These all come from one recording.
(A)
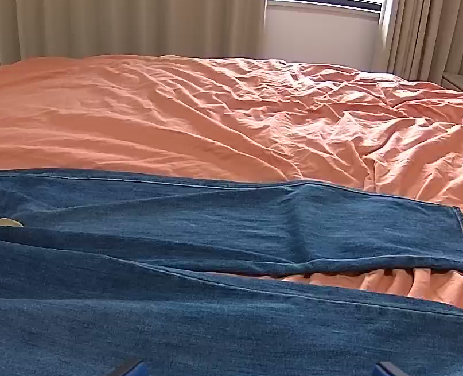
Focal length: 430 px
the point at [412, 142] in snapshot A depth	34.2 inches
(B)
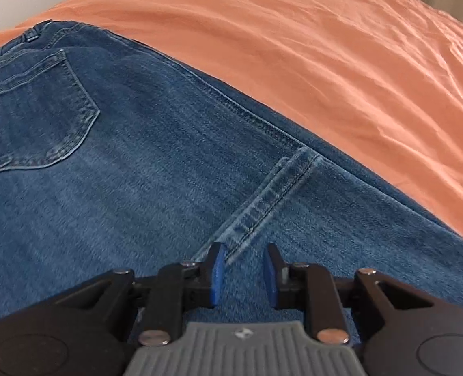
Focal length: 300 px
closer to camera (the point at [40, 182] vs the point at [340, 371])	the point at [340, 371]
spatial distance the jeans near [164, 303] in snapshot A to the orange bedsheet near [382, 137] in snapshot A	25.0 inches
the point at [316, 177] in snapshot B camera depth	9.1 inches
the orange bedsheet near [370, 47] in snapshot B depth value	14.5 inches
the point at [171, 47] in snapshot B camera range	13.4 inches
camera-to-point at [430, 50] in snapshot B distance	15.8 inches
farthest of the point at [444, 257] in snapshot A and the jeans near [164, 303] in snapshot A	the point at [444, 257] in snapshot A
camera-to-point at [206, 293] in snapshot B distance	3.5 inches
